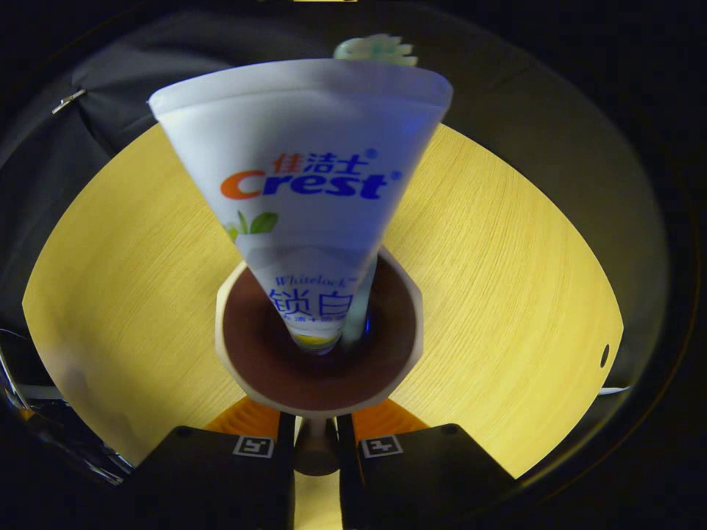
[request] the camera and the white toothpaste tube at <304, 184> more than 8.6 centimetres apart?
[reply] no
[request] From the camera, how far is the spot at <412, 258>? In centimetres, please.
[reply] 21 centimetres
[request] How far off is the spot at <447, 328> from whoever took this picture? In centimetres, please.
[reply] 19 centimetres
